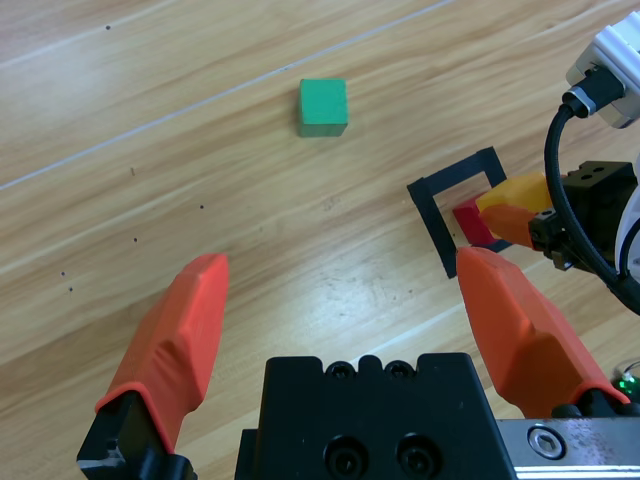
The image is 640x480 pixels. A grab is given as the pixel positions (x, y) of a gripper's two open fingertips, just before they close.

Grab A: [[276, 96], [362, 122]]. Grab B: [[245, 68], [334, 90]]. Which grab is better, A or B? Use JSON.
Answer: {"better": "A", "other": "finger_hits_object"}

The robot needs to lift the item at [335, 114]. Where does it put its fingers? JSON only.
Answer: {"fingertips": [[286, 114], [351, 113]]}

